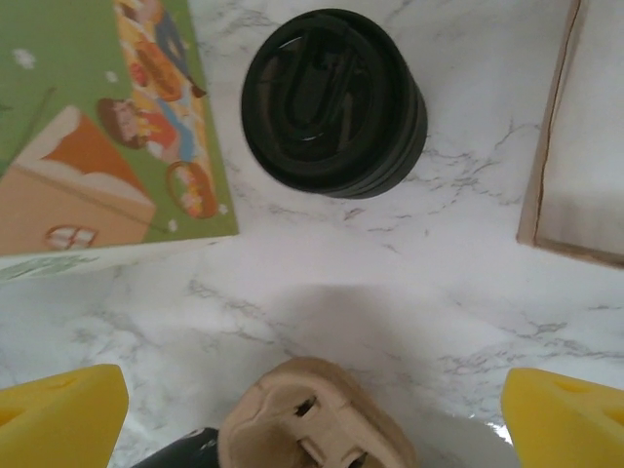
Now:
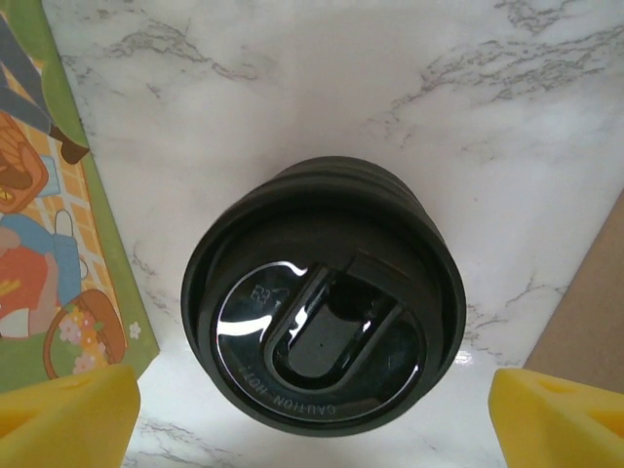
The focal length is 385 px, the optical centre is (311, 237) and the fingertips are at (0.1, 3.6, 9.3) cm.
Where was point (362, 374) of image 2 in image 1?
[335, 110]
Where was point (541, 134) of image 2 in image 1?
[492, 9]
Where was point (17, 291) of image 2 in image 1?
[158, 133]
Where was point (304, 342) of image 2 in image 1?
[300, 92]
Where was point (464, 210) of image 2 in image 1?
[446, 77]
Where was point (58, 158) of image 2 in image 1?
[189, 91]
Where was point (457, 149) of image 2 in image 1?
[433, 36]
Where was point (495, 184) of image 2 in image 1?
[465, 53]
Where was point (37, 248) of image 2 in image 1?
[171, 123]
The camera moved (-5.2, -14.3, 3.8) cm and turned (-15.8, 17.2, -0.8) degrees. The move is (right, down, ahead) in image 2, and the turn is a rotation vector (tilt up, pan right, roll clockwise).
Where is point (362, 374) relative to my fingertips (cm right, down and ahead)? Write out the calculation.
In image 1: (335, 110)
Lens distortion: small
Without the rotation = (335, 110) rotated by (15.8, -17.2, 0.8) degrees = (215, -30)
Parallax in y = -30 - 374 = -404 px
Pixels from centre = -30 - 237 = -267 px
Depth = (focal length · move down - pixels from centre · move ahead) / parallax = (385 · (-14.3) - (-267) · 3.8) / (-404) = (-5505.5 - (-1014.6)) / (-404) = -4490.9 / (-404) = 11.1 cm
Right of the camera = (x - centre x) · depth / focal length = (362 - 311) · 11.1 / 385 = 1.5 cm
Down from the camera = (y - centre y) · depth / focal length = (374 - 237) · 11.1 / 385 = 3.9 cm
Offset = (right, down, depth) - fingertips = (1.5, 3.9, 11.1) - (0.1, 3.6, 9.3) = (1.4, 0.3, 1.8) cm
Between the fingers? maybe
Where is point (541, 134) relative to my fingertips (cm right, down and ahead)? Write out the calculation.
In image 1: (492, 9)
Lens distortion: small
Without the rotation = (492, 9) rotated by (15.8, -17.2, 0.8) degrees = (393, -128)
Parallax in y = -128 - 134 = -262 px
Pixels from centre = -128 - 237 = -365 px
Depth = (focal length · move down - pixels from centre · move ahead) / parallax = (385 · (-14.3) - (-365) · 3.8) / (-262) = (-5505.5 - (-1387)) / (-262) = -4118.5 / (-262) = 15.7 cm
Right of the camera ≈ 9.5 cm
Down from the camera ≈ -4.3 cm
Offset = (right, down, depth) - fingertips = (9.5, -4.3, 15.7) - (0.1, 3.6, 9.3) = (9.4, -7.9, 6.4) cm
Between the fingers? no
